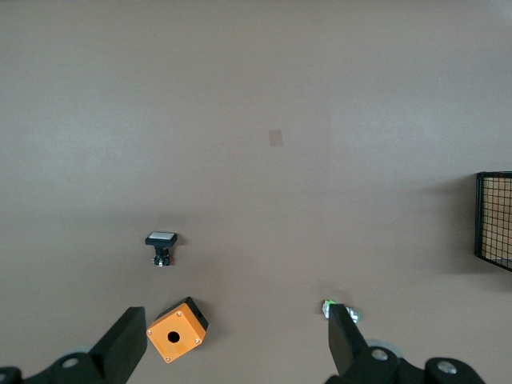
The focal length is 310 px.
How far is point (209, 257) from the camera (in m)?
0.592
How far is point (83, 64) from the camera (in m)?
0.569
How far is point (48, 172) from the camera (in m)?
0.590
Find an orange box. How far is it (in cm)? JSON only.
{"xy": [178, 330], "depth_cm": 53.8}
